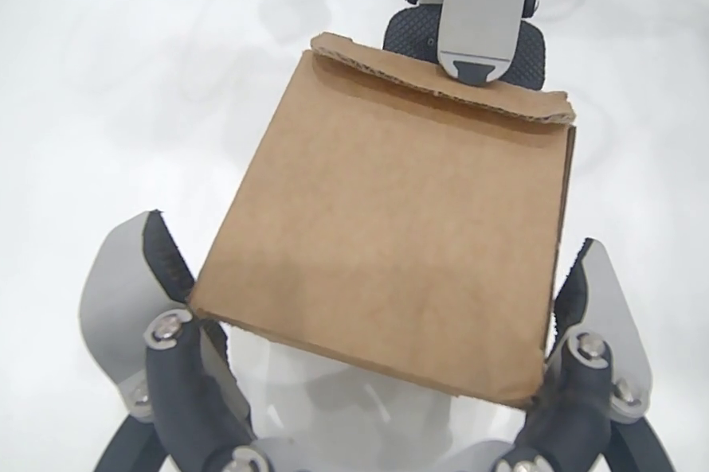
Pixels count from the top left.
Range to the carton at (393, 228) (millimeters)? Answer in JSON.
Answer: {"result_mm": 92}
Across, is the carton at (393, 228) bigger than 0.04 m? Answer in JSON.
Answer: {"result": true}
